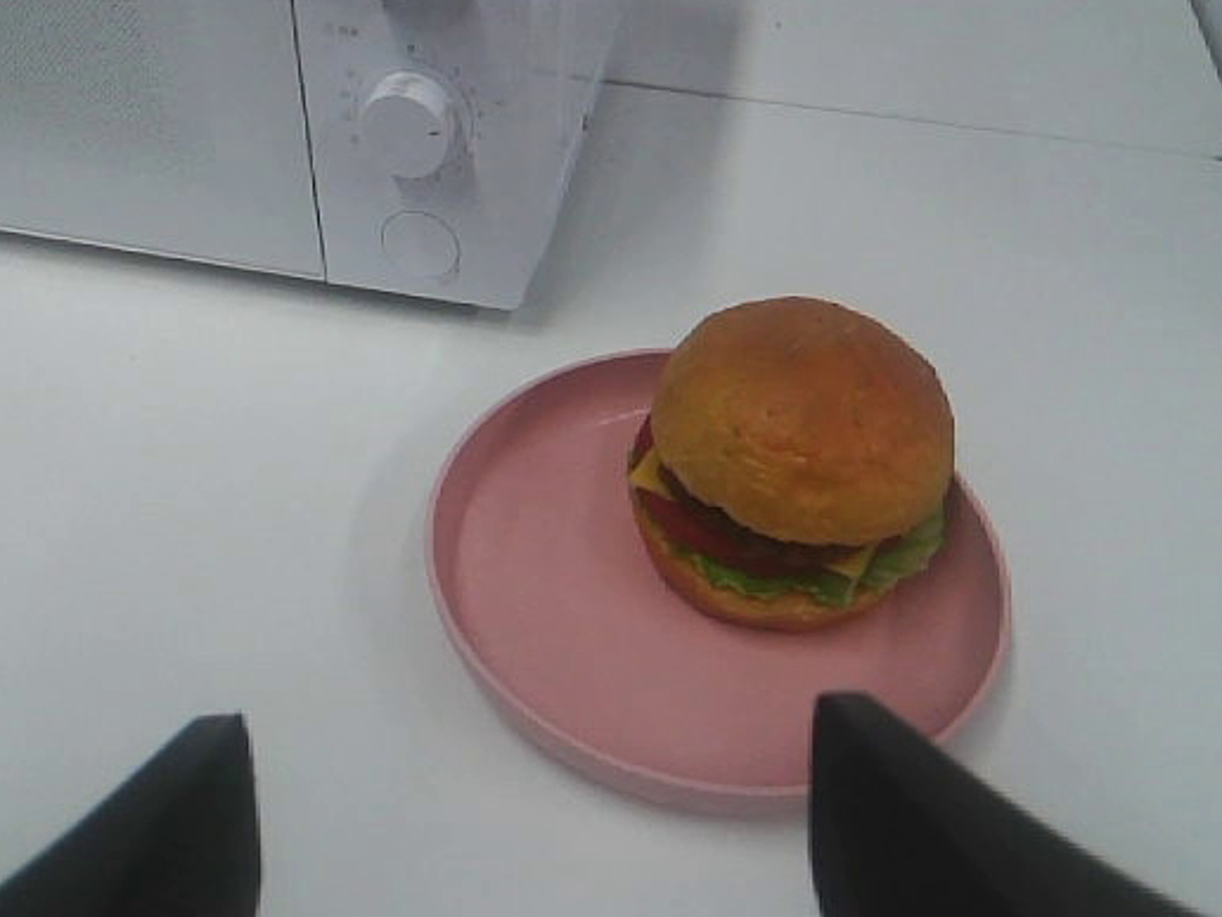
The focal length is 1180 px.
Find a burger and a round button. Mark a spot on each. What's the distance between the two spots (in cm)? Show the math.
Burger: at (794, 446), depth ~ 38.0 cm
Round button: at (420, 245), depth ~ 51.9 cm
Difference across the image ~ 16.1 cm
Depth difference = 51.9 - 38.0 = 13.9 cm
Distance = sqrt(difference across the image**2 + depth difference**2) = sqrt(16.1**2 + 13.9**2) = 21.3 cm
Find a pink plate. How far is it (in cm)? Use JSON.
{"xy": [673, 707], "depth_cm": 41.3}
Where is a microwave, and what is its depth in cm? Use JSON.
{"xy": [346, 117], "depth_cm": 48.0}
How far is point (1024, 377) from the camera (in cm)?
54.0
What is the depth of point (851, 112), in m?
0.694
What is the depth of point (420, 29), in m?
0.446
